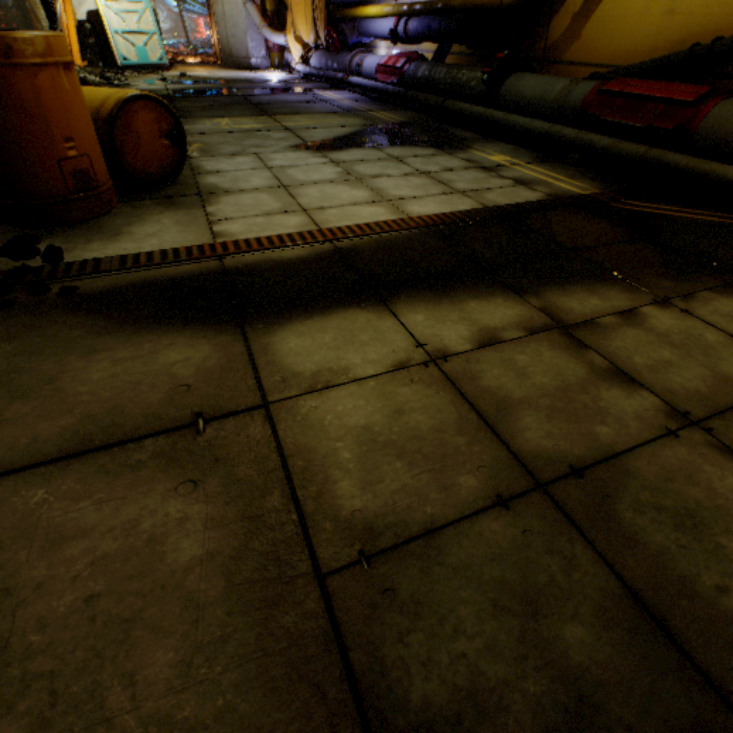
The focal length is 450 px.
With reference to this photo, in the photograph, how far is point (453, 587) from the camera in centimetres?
125

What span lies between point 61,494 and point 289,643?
0.90 m

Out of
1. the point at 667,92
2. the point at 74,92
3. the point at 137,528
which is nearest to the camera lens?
the point at 137,528

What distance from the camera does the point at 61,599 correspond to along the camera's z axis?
1.27m

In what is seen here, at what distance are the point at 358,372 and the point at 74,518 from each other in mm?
1084

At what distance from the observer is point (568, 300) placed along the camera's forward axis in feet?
8.11

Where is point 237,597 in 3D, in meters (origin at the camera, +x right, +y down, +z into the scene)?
(-0.33, 0.60, 1.26)

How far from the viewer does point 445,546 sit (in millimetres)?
1344

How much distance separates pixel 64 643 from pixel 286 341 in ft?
4.31

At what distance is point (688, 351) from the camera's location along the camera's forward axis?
2.07m

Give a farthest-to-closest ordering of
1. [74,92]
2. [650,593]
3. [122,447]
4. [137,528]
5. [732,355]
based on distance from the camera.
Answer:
[74,92] → [732,355] → [122,447] → [137,528] → [650,593]

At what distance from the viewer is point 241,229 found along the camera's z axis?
11.0ft

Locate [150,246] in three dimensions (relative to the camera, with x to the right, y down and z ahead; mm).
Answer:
(-1448, -820, 3109)

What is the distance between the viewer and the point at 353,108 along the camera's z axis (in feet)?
28.3

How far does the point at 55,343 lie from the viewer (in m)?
2.21

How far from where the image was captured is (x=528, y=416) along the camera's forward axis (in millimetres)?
1754

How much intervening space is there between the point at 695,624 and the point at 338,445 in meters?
1.13

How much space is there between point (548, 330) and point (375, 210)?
205 cm

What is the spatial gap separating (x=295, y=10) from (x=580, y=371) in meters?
18.0

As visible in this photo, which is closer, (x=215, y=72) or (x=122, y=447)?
(x=122, y=447)

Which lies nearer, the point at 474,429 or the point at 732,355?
the point at 474,429

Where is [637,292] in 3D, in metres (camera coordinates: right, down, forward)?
(1.60, -0.44, 2.54)

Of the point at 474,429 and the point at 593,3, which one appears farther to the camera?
the point at 593,3
